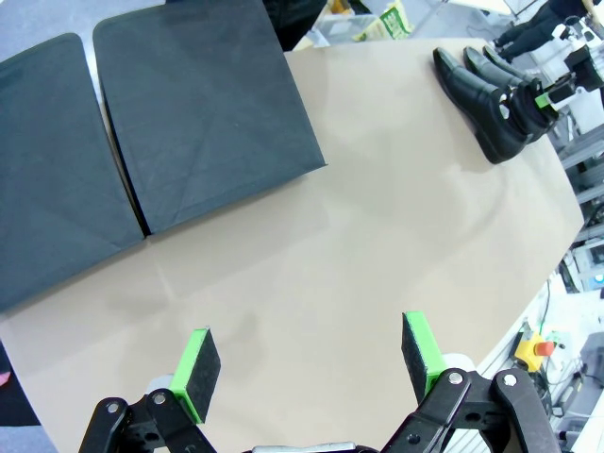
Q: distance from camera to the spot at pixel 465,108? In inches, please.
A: 23.3 inches
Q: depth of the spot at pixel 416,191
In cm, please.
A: 51.8 centimeters
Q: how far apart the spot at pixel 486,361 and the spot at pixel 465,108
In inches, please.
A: 21.4 inches
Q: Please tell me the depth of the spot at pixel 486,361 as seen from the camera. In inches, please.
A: 25.6 inches
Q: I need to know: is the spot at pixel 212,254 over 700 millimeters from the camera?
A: No
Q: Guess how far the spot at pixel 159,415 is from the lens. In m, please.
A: 0.080 meters
